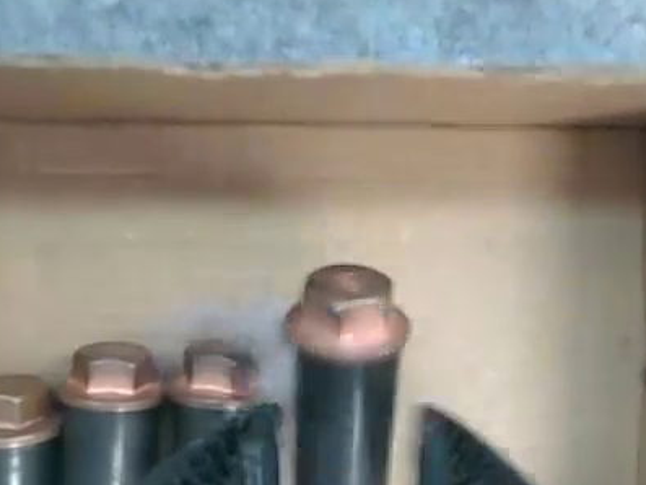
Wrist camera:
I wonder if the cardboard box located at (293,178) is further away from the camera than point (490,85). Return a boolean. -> True
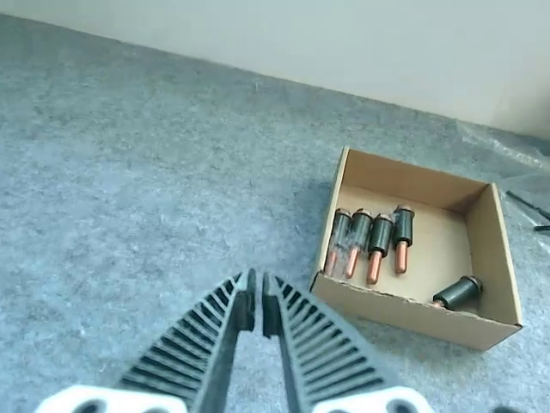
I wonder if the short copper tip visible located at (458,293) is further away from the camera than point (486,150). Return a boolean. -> False
